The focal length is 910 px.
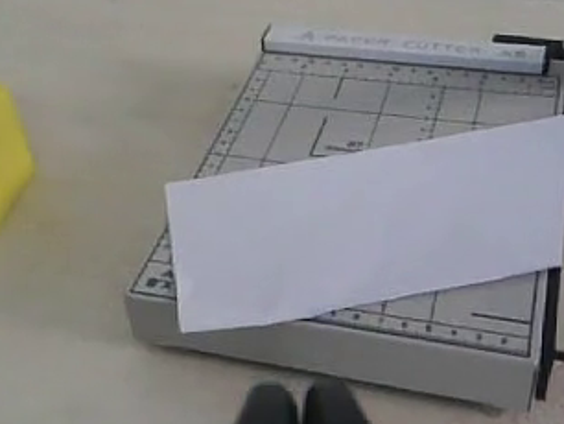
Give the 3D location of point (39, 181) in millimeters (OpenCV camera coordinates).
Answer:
(-139, -18, 526)

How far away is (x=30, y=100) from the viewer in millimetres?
590

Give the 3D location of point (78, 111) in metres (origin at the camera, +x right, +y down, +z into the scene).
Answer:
(-0.128, -0.063, 0.576)

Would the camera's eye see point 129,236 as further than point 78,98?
No

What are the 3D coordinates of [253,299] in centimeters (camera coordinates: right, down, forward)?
(-1.2, 3.7, 38.5)

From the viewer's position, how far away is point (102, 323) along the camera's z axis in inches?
17.23

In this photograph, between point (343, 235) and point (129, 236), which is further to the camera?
point (129, 236)

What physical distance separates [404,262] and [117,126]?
9.40 inches

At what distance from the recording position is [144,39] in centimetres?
63.9

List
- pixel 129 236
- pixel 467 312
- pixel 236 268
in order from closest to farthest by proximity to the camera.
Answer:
1. pixel 467 312
2. pixel 236 268
3. pixel 129 236

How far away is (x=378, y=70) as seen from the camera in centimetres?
51.6

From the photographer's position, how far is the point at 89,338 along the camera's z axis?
0.431 meters

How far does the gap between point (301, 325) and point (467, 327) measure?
6.8 cm

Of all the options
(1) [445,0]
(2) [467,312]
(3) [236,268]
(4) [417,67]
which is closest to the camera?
(2) [467,312]

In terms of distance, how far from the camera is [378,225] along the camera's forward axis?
0.415 m

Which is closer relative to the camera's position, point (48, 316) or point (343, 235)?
point (343, 235)

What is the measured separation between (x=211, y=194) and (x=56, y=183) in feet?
0.407

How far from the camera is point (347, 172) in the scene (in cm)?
44.6

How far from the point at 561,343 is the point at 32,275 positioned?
0.856ft

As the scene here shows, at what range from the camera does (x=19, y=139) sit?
508 millimetres

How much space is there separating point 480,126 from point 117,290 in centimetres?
20.4

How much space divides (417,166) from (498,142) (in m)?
0.044

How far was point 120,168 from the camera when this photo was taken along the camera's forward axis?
0.528 m
